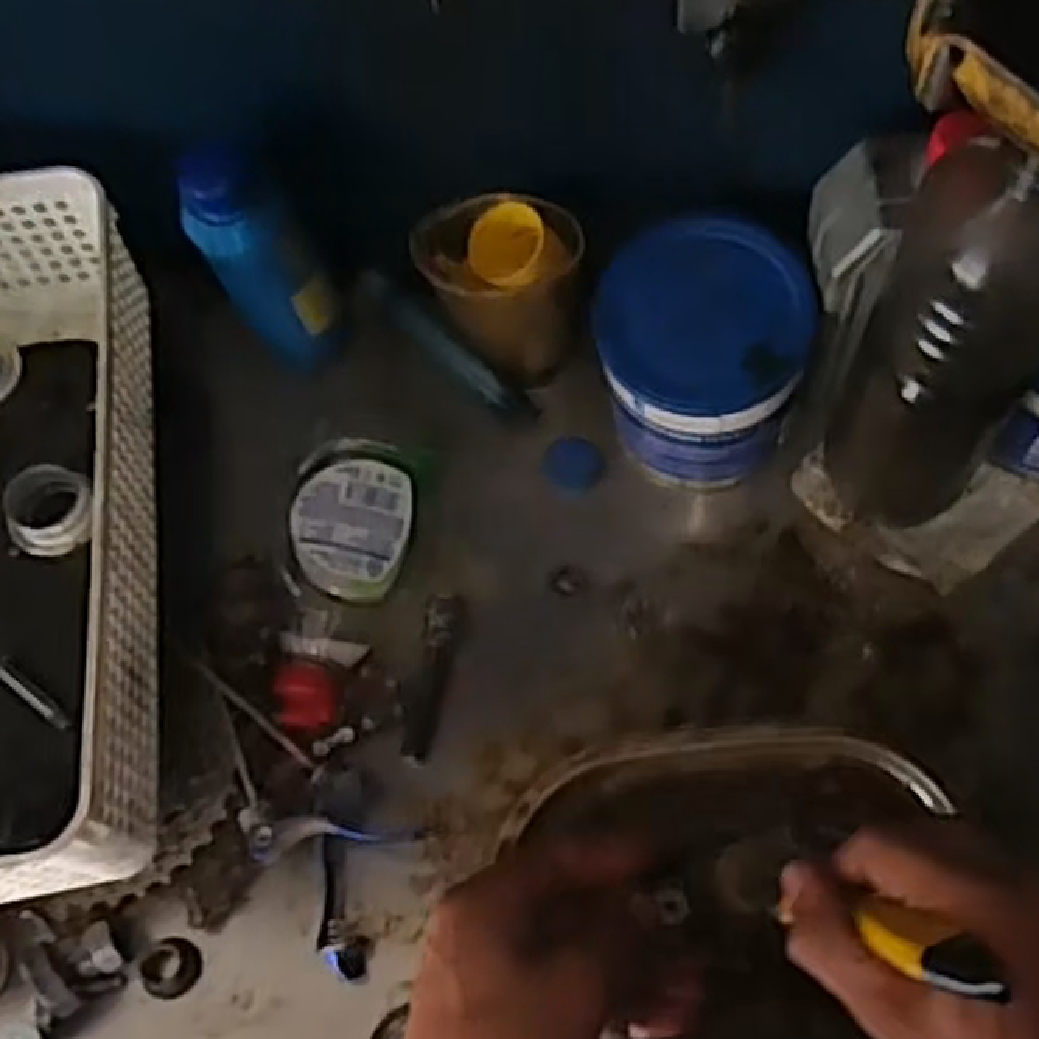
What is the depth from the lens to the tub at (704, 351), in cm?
62.9
